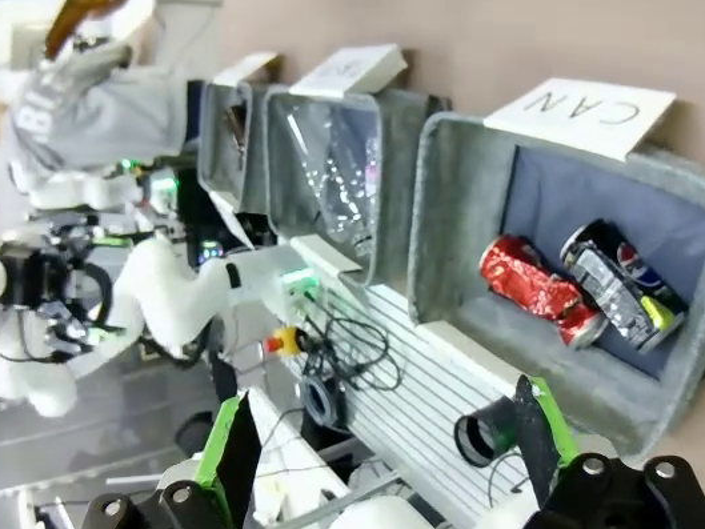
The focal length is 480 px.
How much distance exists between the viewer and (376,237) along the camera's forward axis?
53.0cm

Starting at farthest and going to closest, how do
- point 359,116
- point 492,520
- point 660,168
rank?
point 359,116, point 492,520, point 660,168

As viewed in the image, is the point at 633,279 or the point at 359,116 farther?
the point at 359,116

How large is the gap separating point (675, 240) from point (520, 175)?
0.571 ft

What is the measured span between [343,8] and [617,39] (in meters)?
0.445

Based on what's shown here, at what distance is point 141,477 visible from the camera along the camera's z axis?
10.140ft

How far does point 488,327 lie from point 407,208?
0.159 metres

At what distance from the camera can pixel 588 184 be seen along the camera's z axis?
402mm

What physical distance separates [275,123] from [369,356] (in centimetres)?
50.2

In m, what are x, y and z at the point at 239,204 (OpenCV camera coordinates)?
(-0.193, -0.103, 0.805)

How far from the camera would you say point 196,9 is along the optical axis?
1.958m

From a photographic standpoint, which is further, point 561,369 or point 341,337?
point 341,337

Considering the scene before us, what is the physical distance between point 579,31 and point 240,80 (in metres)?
0.604

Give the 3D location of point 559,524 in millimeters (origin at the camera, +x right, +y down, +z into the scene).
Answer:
(38, 48, 75)

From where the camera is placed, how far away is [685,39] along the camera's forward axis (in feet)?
0.976

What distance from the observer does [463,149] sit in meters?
0.464

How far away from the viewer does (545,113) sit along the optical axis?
1.136 feet

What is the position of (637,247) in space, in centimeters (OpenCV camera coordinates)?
(24.5, -1.7, 36.7)

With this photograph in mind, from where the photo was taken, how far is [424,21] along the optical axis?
21.27 inches

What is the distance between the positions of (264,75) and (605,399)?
773 mm

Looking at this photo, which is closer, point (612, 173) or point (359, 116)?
point (612, 173)

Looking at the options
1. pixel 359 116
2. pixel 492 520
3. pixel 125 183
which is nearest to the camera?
pixel 492 520

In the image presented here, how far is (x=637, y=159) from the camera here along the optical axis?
270 mm
